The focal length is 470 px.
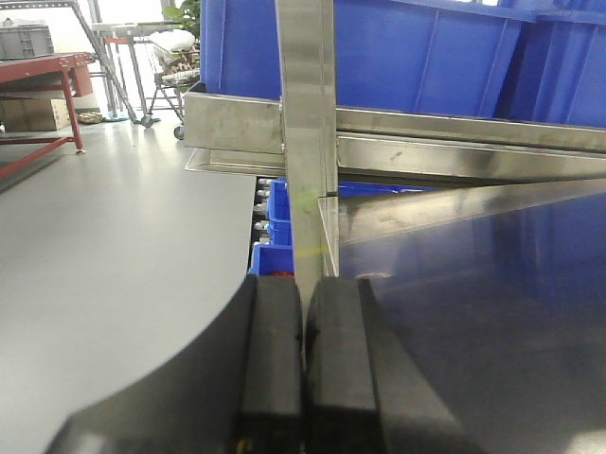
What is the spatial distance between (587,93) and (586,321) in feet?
1.407

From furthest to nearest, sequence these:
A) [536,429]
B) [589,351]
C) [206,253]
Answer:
[206,253], [589,351], [536,429]

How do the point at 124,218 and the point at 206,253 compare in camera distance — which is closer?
the point at 206,253

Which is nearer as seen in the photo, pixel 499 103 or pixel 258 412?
pixel 258 412

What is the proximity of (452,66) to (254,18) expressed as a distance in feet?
0.930

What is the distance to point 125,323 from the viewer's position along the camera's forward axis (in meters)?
1.485

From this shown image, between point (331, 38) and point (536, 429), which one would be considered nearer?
point (536, 429)

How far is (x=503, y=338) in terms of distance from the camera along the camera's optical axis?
30.9 cm

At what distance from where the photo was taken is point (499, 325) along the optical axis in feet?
1.054

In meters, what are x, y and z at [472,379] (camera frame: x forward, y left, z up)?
(0.274, -0.104, -0.101)

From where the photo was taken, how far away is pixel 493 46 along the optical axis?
0.656 meters

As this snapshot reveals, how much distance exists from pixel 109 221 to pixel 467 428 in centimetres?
225.8

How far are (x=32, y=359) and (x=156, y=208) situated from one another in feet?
3.757

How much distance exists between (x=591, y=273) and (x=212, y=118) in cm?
43.9

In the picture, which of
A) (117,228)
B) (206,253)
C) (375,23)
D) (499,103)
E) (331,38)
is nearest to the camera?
(331,38)

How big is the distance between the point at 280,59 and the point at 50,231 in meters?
2.028

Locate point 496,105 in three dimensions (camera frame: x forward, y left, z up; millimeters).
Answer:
(761, -328, 163)

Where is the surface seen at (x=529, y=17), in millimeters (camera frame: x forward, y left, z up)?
(634, -317, 254)

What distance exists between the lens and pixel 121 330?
1.453 meters

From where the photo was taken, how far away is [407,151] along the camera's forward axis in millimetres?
575

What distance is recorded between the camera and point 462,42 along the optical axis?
0.651 m

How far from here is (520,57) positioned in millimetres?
698

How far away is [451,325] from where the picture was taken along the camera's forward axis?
32.3 centimetres
